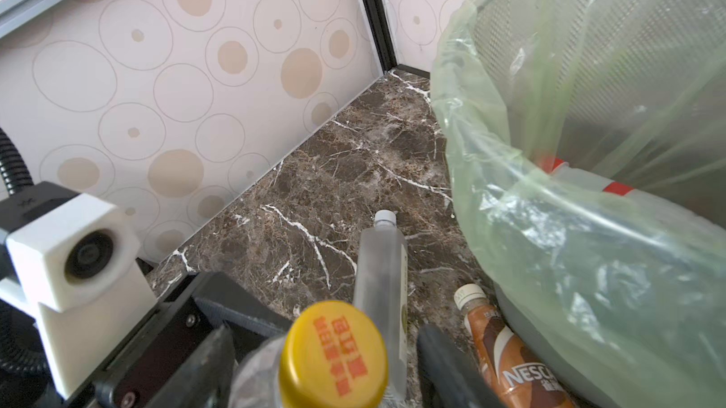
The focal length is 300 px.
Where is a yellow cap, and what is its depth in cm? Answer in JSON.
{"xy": [332, 378], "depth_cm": 7.6}
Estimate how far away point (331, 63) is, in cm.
70.5
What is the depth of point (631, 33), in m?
0.232
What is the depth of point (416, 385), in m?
0.326
